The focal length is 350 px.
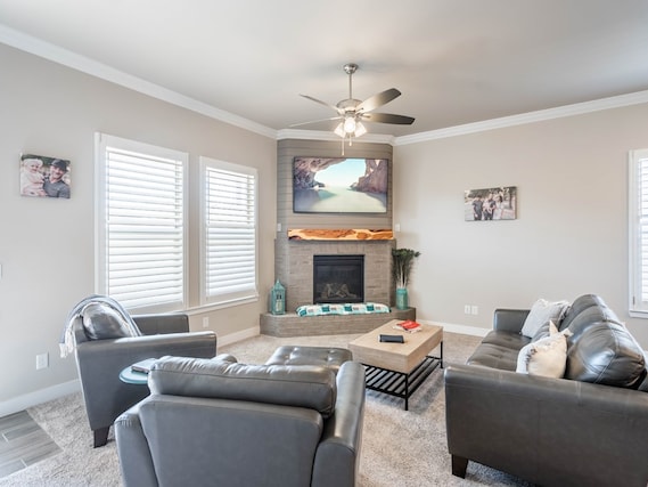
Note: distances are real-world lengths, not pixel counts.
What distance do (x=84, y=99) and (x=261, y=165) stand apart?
233cm

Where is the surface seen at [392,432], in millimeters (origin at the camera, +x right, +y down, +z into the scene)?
(496, 1374, 2576)

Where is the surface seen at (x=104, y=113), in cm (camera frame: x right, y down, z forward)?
(-211, -125, 336)

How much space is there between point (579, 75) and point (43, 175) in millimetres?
5095

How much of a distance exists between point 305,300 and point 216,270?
1462mm

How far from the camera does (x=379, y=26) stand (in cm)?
273

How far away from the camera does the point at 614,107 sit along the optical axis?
4.18 metres

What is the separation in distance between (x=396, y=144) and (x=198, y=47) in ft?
11.7

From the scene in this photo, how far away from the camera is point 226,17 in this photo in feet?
8.64

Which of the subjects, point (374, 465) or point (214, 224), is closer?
point (374, 465)

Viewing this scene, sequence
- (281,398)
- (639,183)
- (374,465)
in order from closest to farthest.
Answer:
(281,398) < (374,465) < (639,183)

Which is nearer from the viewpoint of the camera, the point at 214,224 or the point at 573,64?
the point at 573,64

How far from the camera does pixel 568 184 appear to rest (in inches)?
177

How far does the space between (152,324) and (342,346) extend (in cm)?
236

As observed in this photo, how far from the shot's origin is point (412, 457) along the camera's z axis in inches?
90.0

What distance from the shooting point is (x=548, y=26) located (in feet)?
9.05

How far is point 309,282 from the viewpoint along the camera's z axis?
5.35 meters

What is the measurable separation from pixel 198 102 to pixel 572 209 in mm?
4770

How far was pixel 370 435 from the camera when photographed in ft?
8.35

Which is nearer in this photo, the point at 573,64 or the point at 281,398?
the point at 281,398

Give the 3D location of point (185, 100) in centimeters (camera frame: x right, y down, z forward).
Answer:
(-161, -165, 407)

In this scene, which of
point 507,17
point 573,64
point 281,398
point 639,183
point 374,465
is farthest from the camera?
point 639,183

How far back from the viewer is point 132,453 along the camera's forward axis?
1462 mm
